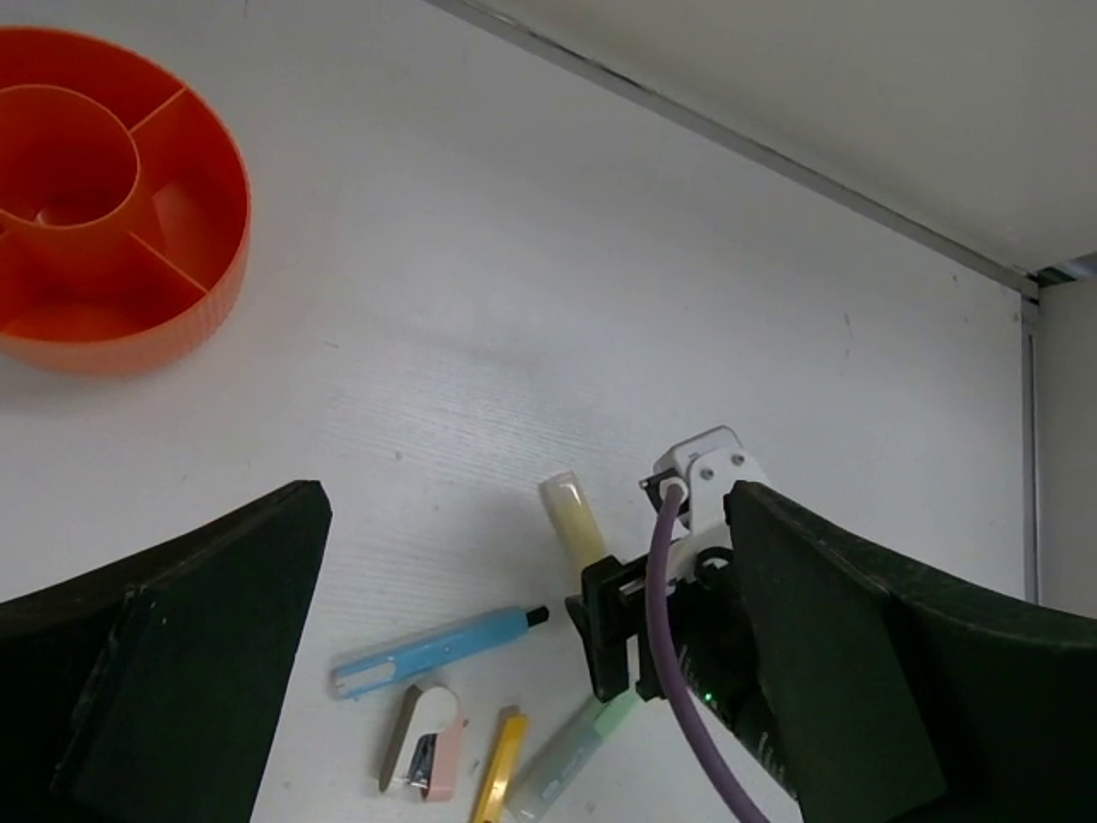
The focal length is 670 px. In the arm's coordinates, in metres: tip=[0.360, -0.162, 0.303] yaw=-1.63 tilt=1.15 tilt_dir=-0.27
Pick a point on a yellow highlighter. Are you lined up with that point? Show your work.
Yellow highlighter: pixel (492, 787)
Spot straight below the gripper: (341, 539)
Error right in the picture ≈ 0.099 m
Error up in the picture ≈ -0.151 m
Picture right, in the arm's axes = (cos(yaw), sin(yaw)) = (cos(-1.63), sin(-1.63)) = (-0.059, -0.998)
Picture up, in the arm's axes = (-sin(yaw), cos(yaw)) = (0.998, -0.059)
Move = error right * picture right + error up * picture up = 0.099 * (-0.059, -0.998) + (-0.151) * (0.998, -0.059) = (-0.157, -0.090) m
Goal = tip + move = (0.360, -0.162) + (-0.157, -0.090) = (0.203, -0.252) m
Length of the move = sqrt((-0.157)^2 + (-0.090)^2) = 0.181 m
Lined up (within 0.02 m)? 0.181 >= 0.02, so no
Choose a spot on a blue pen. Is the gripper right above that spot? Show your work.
Blue pen: pixel (408, 659)
Spot straight below the gripper: (341, 539)
Error right in the picture ≈ 0.042 m
Error up in the picture ≈ -0.071 m
Picture right, in the arm's axes = (cos(yaw), sin(yaw)) = (cos(-1.63), sin(-1.63)) = (-0.059, -0.998)
Picture up, in the arm's axes = (-sin(yaw), cos(yaw)) = (0.998, -0.059)
Move = error right * picture right + error up * picture up = 0.042 * (-0.059, -0.998) + (-0.071) * (0.998, -0.059) = (-0.073, -0.038) m
Goal = tip + move = (0.360, -0.162) + (-0.073, -0.038) = (0.287, -0.200) m
Length of the move = sqrt((-0.073)^2 + (-0.038)^2) = 0.082 m
Lined up (within 0.02 m)? 0.082 >= 0.02, so no
